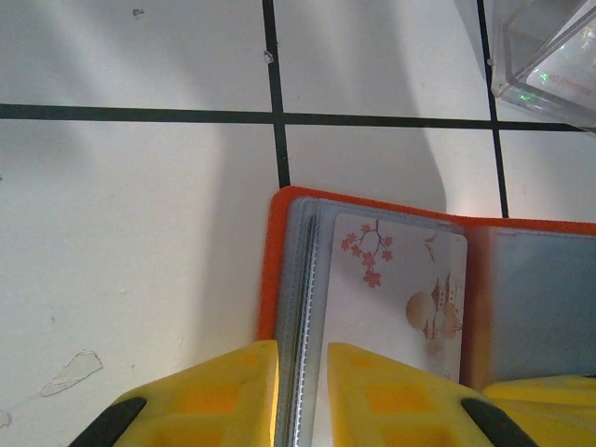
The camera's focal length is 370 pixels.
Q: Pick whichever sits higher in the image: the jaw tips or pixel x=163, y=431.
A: In the image, the jaw tips appear higher than pixel x=163, y=431.
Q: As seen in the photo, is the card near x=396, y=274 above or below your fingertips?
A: The card near x=396, y=274 appears above the fingertips in the photo.
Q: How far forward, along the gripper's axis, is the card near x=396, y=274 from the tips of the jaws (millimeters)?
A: The along-axis distance from the fingertips to the card near x=396, y=274 works out to 35mm.
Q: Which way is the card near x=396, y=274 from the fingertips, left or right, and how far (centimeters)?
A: The off-center distance of the card near x=396, y=274 from the gripper centerline is 3.2cm right.
